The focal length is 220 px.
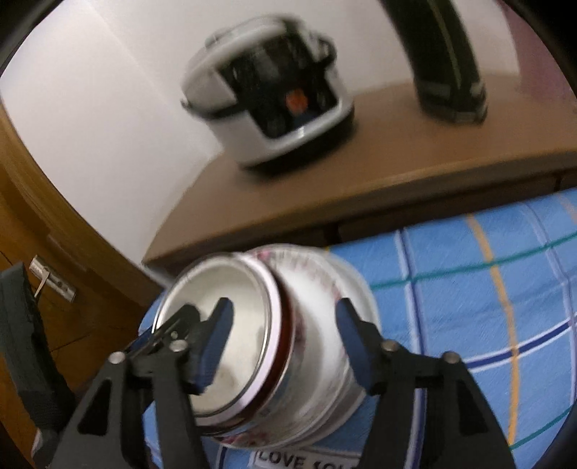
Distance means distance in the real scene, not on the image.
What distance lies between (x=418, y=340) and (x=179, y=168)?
1.969 ft

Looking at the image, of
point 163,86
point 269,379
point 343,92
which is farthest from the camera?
point 163,86

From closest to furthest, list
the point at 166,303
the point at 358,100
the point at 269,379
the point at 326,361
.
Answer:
the point at 269,379, the point at 326,361, the point at 166,303, the point at 358,100

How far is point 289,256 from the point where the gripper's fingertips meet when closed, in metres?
0.066

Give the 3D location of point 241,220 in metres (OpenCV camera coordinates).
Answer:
(-0.049, -0.031, 0.263)

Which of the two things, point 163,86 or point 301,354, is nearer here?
point 301,354

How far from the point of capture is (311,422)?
93 millimetres

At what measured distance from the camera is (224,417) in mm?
76

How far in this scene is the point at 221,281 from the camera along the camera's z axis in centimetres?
14.8

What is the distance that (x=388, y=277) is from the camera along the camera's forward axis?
170 millimetres

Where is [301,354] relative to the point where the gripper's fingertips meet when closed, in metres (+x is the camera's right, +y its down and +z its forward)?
(0.008, 0.017, -0.029)

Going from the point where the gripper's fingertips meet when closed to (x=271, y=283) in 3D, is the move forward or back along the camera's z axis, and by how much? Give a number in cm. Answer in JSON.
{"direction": "back", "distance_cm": 1.8}

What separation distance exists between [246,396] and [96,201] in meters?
0.434

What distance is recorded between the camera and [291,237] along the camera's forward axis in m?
0.256

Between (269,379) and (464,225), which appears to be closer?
(269,379)

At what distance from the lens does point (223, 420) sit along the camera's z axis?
0.247 ft

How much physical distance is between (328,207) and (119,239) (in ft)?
1.267

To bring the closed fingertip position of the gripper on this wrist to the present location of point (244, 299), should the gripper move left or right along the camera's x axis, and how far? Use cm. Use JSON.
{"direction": "left", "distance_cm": 2.5}

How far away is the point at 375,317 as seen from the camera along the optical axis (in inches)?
5.79

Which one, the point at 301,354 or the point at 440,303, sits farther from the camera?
the point at 440,303

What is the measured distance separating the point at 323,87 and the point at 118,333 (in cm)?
68.6

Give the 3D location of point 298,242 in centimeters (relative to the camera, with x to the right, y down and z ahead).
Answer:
(1.9, -0.4, 26.0)

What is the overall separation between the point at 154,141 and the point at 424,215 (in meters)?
0.580

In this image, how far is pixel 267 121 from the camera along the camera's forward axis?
0.221 metres

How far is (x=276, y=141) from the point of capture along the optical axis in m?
0.237

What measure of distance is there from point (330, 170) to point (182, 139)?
1.639 feet

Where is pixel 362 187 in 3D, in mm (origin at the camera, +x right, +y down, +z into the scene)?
(75, -55, 192)
